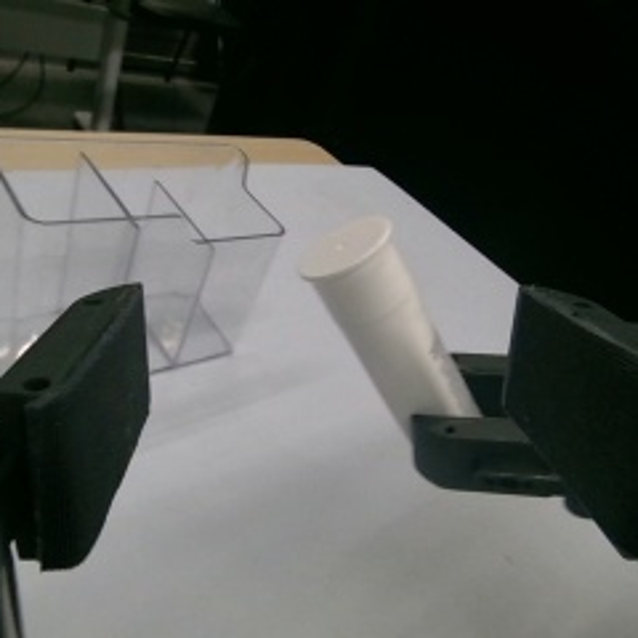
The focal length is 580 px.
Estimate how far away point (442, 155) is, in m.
1.14
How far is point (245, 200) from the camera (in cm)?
30.4
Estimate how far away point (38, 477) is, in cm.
6.9
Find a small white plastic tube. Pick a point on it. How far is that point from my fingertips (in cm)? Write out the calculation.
Where the fingertips would meet: pixel (341, 329), depth ≈ 11.2 cm
Small white plastic tube: pixel (354, 269), depth ≈ 14.4 cm
Forward = object depth - fingertip depth = 14.4 - 11.2 = 3.2 cm
Right of the fingertips ≈ 0.6 cm
Down from the fingertips ≈ -1.4 cm
Total distance = √(forward² + right² + down²) = √(3.2² + 0.6² + (-1.4)²) = 3.5 cm
